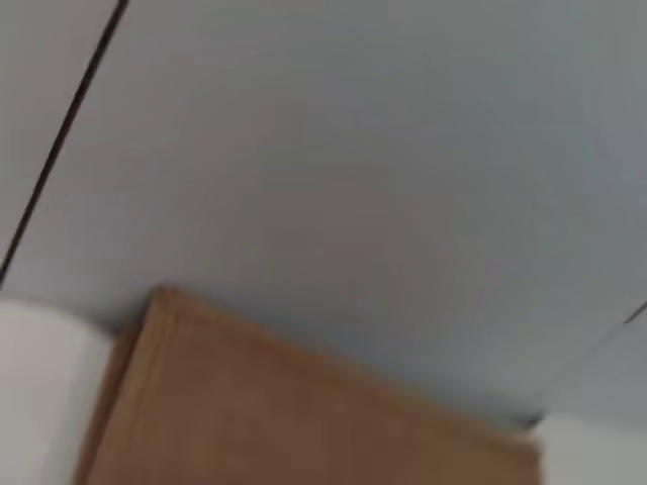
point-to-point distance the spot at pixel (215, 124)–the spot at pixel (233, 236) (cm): 5.9
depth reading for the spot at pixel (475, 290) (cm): 33.0
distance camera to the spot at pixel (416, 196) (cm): 28.7
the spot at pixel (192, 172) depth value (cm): 26.3
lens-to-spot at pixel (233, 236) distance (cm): 28.7
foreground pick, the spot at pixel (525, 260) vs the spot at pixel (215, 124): spot at pixel (215, 124)
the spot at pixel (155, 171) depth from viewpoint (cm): 26.0
